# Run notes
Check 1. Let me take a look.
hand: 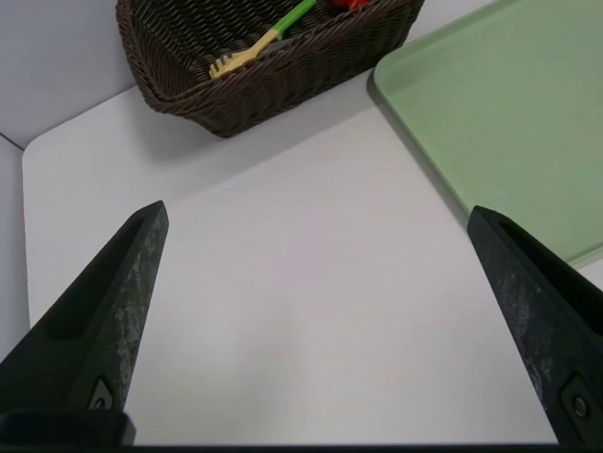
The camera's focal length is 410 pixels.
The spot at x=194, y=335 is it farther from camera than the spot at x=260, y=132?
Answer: no
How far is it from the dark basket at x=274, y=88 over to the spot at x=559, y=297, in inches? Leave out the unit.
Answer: 13.7
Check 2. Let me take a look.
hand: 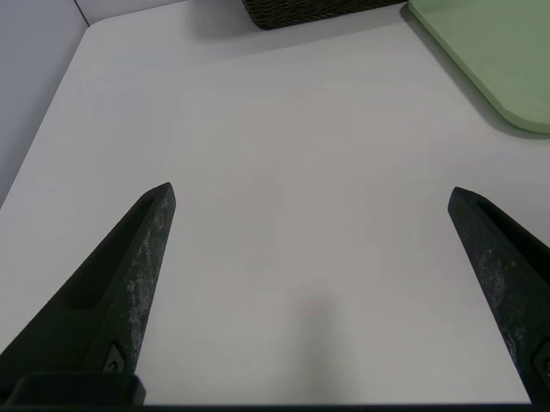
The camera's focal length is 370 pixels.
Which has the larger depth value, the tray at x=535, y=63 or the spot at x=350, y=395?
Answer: tray at x=535, y=63
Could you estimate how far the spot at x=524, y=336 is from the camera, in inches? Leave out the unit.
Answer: 3.3
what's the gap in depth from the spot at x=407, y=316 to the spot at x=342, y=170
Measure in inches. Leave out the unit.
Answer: 3.1
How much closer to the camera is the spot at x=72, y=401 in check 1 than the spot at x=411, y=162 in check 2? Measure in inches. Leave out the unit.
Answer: 8.4
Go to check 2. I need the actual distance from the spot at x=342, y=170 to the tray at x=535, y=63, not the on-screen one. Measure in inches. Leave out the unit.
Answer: 8.3
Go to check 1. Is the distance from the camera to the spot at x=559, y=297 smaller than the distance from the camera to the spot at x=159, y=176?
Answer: yes
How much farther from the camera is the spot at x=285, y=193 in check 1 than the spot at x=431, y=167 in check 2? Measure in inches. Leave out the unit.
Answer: 5.1
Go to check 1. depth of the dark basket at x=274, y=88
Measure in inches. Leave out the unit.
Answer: 15.4
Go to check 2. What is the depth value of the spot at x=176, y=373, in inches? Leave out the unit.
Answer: 8.1
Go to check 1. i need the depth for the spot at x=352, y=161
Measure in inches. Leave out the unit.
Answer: 15.6
